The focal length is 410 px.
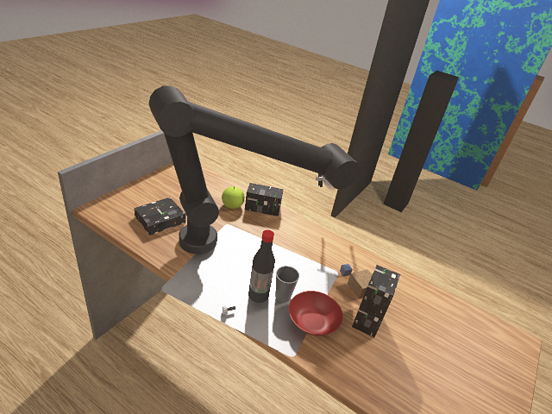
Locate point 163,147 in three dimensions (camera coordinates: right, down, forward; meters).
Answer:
(-0.439, -0.234, 1.601)

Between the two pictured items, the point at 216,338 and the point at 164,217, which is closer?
the point at 164,217

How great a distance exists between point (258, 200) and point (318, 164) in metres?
0.40

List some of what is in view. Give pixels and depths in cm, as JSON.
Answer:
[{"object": "bottle", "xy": [262, 269], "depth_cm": 107.8}, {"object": "box", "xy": [360, 282], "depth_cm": 120.9}]

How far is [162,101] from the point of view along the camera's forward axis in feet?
3.19

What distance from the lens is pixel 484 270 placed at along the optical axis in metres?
2.48

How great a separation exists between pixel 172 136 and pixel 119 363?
1132mm

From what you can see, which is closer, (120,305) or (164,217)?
(164,217)

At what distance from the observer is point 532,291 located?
2.38 meters

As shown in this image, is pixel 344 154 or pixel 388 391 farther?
pixel 344 154

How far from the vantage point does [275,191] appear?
57.96 inches

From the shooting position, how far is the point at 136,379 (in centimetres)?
165.6

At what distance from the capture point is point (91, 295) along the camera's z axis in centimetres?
162.8

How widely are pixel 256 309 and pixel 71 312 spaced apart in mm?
1157

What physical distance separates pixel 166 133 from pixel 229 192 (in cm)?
47.7

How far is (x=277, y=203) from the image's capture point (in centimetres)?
145.3

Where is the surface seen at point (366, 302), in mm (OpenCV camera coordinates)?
(233, 246, 1061)

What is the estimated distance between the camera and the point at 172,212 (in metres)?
1.36
